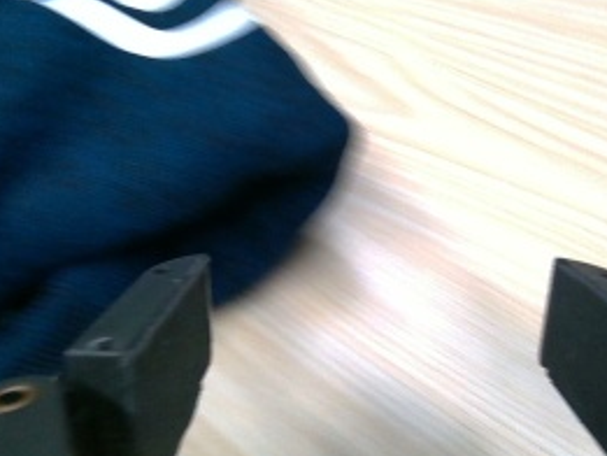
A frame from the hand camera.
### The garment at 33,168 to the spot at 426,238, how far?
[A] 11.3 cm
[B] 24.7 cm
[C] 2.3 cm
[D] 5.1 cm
[A] 11.3 cm

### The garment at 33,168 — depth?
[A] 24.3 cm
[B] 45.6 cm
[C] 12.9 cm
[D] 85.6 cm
[C] 12.9 cm

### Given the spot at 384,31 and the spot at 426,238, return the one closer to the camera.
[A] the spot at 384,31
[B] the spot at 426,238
[B] the spot at 426,238

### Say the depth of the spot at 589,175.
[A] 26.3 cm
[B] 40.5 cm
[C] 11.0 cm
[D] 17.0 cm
[D] 17.0 cm

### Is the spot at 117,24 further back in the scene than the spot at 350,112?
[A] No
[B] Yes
[A] No

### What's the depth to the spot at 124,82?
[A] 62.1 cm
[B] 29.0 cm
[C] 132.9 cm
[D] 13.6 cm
[D] 13.6 cm

